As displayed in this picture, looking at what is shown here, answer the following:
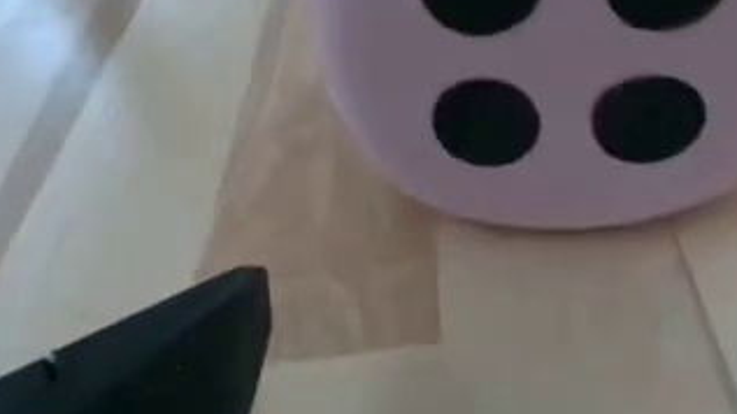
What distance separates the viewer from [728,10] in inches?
3.95

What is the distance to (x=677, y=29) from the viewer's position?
103 millimetres

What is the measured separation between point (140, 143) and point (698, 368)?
0.444 feet

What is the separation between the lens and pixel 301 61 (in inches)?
7.93

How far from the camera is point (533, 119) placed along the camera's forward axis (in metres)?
0.118

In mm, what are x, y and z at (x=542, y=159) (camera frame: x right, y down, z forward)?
(29, -8, 124)

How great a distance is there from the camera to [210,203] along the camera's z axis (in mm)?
167

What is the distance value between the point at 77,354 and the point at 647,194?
3.59 inches

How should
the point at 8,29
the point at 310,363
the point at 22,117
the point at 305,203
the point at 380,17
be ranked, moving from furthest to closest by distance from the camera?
the point at 8,29
the point at 22,117
the point at 305,203
the point at 310,363
the point at 380,17

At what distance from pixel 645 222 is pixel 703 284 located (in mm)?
17

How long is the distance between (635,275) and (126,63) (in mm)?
155

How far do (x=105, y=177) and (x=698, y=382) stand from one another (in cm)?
13.4

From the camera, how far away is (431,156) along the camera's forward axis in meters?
0.127

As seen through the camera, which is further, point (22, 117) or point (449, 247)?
point (22, 117)

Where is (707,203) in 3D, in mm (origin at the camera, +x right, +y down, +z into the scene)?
(64, -1, 135)

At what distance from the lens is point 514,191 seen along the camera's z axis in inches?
5.12

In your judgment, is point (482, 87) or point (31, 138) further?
point (31, 138)

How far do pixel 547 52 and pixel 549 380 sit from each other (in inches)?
1.98

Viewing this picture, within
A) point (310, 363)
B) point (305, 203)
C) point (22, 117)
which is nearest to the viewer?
point (310, 363)

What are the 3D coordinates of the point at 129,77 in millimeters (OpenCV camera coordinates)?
(-63, -35, 213)

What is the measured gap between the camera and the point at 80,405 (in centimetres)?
7.1

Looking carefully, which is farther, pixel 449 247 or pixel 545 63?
pixel 449 247

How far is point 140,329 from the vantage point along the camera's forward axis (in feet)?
0.289
